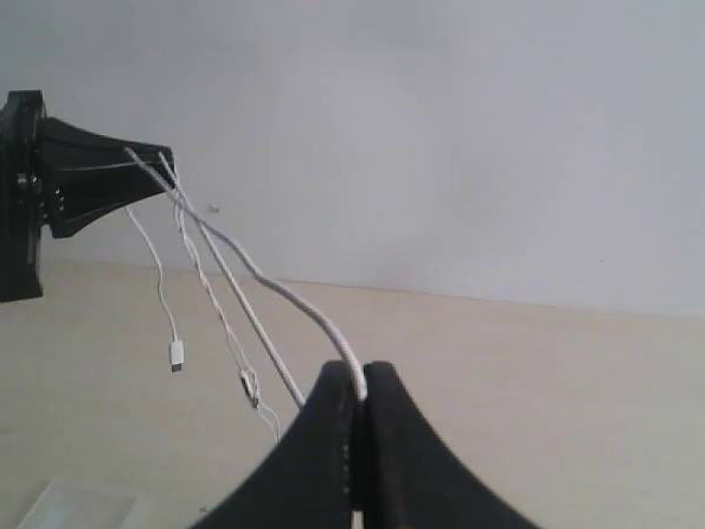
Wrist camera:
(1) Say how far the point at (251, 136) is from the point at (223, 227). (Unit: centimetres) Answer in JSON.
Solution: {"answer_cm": 16.9}
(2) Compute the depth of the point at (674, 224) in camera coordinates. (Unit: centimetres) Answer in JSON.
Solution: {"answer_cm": 68.7}
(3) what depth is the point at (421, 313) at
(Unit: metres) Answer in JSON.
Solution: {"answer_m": 0.838}
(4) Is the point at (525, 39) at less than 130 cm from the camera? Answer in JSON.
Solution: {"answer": true}
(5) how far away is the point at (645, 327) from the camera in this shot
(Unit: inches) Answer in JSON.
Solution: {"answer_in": 30.1}
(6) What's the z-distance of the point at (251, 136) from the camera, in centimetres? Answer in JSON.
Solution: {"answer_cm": 78.1}
